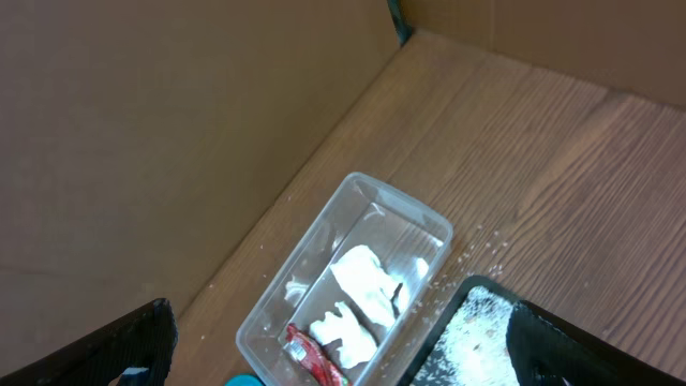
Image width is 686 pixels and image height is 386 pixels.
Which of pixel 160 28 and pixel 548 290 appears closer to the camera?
pixel 160 28

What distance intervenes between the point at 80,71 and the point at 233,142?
0.224 meters

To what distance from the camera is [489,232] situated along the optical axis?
0.527m

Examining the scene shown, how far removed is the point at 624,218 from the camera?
46.7 cm

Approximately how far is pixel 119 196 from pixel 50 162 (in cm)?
9.2

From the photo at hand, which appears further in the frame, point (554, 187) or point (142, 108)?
point (554, 187)

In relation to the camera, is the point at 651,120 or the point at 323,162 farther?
the point at 323,162

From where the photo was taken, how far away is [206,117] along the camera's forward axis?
1.652 feet

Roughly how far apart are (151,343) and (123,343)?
11 millimetres

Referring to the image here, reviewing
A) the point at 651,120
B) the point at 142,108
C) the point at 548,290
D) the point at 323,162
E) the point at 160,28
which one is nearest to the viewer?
the point at 160,28

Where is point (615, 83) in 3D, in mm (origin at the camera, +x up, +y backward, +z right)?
(167, -531, 425)

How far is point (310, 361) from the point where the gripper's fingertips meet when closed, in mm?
497

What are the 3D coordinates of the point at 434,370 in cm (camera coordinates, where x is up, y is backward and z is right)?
(-24.8, -47.9, 13.1)

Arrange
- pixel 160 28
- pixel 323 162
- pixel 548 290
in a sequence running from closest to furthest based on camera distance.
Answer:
pixel 160 28 → pixel 548 290 → pixel 323 162

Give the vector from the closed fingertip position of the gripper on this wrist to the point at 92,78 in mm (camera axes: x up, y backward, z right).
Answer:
(159, -285, -272)

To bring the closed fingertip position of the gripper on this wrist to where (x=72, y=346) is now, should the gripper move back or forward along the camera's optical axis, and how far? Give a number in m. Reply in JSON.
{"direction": "back", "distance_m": 0.028}

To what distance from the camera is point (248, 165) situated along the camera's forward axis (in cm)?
60.9

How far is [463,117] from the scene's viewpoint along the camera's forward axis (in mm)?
619

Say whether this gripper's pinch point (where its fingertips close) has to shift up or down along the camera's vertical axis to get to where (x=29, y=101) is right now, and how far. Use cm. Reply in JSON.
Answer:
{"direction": "up", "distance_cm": 12.7}

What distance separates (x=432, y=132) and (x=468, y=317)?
0.319 m

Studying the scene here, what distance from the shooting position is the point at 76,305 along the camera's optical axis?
50.6 cm

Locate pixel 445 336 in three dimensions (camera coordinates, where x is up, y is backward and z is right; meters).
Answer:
(-0.205, -0.491, 0.149)

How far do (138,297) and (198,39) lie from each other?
0.430 m

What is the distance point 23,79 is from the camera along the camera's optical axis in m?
0.341

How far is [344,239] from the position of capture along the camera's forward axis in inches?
24.05

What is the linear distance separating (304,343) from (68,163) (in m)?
0.402

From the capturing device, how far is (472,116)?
0.613 metres
